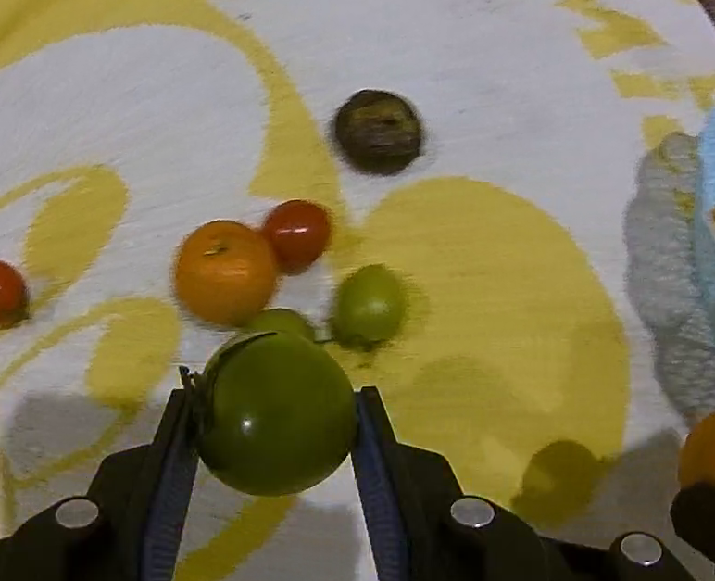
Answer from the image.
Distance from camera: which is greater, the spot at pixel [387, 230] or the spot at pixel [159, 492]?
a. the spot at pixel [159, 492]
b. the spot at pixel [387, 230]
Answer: b. the spot at pixel [387, 230]
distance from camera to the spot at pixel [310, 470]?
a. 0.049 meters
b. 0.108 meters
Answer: b. 0.108 meters
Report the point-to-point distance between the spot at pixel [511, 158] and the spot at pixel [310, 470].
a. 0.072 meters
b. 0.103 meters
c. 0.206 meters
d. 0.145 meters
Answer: c. 0.206 meters
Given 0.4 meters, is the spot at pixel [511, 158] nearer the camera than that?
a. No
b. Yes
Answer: b. Yes
